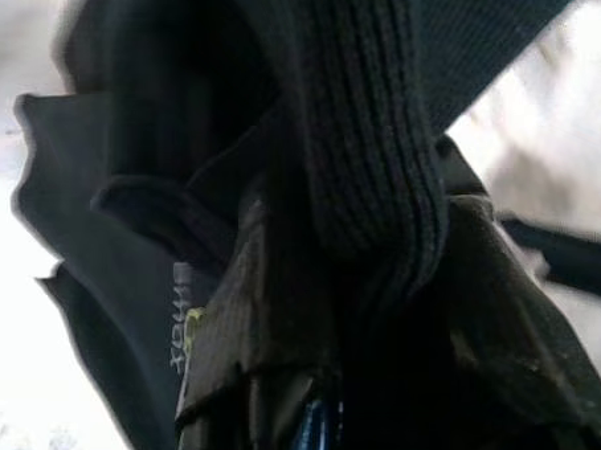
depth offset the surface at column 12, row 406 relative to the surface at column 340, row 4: 63.8 cm.
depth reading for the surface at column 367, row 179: 6.2 cm.
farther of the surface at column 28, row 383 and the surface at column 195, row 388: The surface at column 28, row 383.
